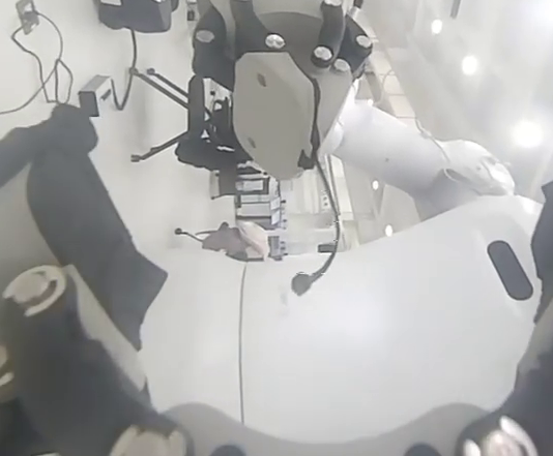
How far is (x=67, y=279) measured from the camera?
8.5 centimetres

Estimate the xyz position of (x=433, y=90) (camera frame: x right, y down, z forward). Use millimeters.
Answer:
(2332, -2054, 6293)

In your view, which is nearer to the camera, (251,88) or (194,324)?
(251,88)

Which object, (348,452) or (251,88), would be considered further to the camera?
(251,88)

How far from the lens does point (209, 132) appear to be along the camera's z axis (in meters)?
3.361

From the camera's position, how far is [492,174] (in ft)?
1.934

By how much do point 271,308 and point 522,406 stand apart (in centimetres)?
40.7

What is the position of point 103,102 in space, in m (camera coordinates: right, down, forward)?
(-0.935, -0.719, 2.596)

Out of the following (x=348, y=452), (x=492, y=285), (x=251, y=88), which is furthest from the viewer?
(x=492, y=285)

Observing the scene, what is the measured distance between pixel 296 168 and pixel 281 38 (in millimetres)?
59

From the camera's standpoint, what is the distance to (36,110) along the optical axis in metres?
1.947

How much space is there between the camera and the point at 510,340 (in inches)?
15.67

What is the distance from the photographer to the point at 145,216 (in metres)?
3.466

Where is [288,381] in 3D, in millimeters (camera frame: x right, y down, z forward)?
(15, 125, 431)

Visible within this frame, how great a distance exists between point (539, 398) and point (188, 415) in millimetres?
50

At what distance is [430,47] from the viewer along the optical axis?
20.975 feet

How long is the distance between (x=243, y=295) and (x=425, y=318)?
0.579 feet

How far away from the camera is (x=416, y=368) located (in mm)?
414

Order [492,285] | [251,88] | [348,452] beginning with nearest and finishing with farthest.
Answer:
[348,452] → [251,88] → [492,285]

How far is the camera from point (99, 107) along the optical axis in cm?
258.5

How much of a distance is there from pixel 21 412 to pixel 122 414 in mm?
15

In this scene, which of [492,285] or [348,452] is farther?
[492,285]

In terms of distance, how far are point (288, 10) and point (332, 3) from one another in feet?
0.071
